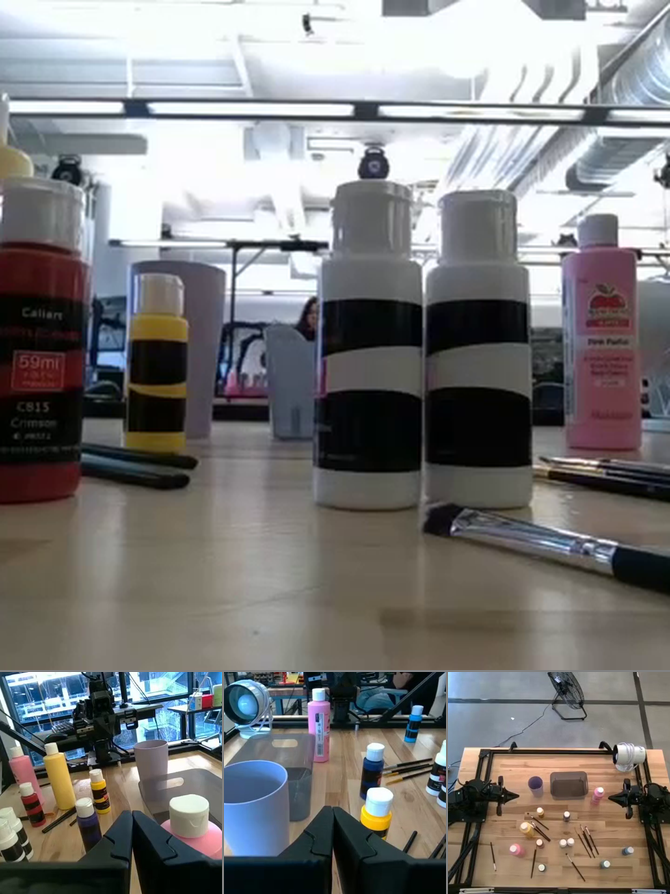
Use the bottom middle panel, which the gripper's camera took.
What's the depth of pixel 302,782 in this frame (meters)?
0.273 meters
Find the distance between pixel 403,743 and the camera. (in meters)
0.617 meters
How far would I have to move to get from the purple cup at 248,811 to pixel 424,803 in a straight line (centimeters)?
31.3 centimeters
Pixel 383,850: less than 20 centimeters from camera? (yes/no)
yes
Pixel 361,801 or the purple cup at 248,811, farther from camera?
pixel 361,801
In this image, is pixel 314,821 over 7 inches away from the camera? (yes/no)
no
